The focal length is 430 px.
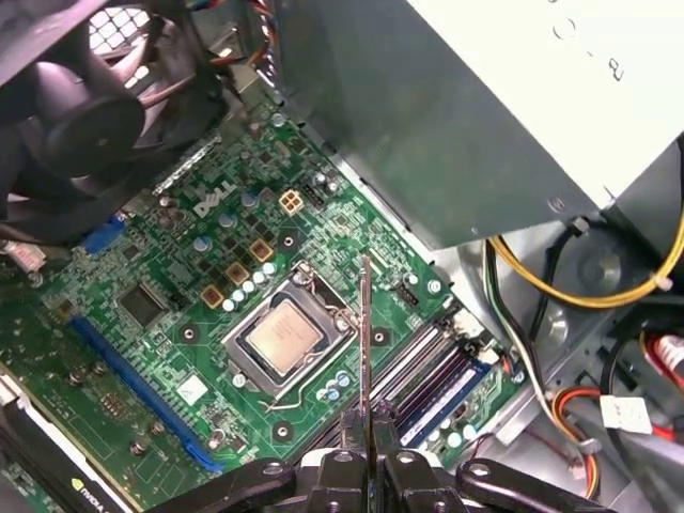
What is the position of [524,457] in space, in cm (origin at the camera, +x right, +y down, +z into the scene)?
(11.5, 12.2, 26.2)

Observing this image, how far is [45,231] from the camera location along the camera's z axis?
16.0cm

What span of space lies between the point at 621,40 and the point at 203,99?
0.146m

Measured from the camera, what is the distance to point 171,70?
16.8 centimetres

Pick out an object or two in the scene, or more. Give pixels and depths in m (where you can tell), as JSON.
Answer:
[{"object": "grey power supply", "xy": [460, 107], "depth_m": 0.124}, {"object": "black fan", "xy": [75, 107], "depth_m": 0.123}, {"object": "ram", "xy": [366, 332]}, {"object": "processor socket", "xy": [283, 335], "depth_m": 0.233}]

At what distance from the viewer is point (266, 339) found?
0.232 m

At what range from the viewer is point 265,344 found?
232mm

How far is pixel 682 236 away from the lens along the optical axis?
0.185 metres

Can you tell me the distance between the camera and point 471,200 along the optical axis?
0.164m

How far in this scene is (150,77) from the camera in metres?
0.180

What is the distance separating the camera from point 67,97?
122 mm

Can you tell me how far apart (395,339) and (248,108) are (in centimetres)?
15.5

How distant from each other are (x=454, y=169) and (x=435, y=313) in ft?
0.368

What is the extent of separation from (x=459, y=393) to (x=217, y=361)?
0.432 feet

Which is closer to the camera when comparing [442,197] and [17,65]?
[17,65]

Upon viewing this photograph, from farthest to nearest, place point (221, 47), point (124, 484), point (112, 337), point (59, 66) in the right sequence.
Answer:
1. point (112, 337)
2. point (221, 47)
3. point (124, 484)
4. point (59, 66)

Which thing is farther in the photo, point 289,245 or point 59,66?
point 289,245

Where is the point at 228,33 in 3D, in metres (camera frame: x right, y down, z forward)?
(-0.054, -0.111, 0.203)
